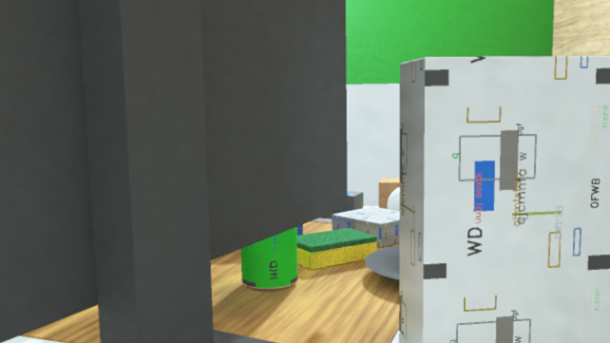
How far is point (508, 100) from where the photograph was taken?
0.374 meters

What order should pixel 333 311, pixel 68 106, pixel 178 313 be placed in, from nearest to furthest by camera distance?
1. pixel 68 106
2. pixel 178 313
3. pixel 333 311

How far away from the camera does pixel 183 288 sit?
298 millimetres

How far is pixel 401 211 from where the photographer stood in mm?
428

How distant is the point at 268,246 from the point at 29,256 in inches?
11.58

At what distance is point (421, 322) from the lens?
388mm

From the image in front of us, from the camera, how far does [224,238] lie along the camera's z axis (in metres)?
0.372

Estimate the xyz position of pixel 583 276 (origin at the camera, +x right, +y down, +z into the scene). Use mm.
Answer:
(188, 71, 394)

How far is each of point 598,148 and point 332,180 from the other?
0.686 ft

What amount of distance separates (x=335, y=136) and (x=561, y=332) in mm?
231

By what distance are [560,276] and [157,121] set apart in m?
0.283

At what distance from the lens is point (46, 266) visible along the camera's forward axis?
0.258m

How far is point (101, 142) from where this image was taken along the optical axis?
0.883 ft

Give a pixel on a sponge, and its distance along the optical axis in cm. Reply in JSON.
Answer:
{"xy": [333, 248], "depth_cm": 61.6}

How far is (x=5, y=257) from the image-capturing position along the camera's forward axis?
0.241 meters

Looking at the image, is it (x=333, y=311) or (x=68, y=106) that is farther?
(x=333, y=311)

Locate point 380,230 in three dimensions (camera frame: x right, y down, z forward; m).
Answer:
(0.089, 0.069, 0.691)

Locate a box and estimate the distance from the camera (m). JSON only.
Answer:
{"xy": [532, 203], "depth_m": 0.384}
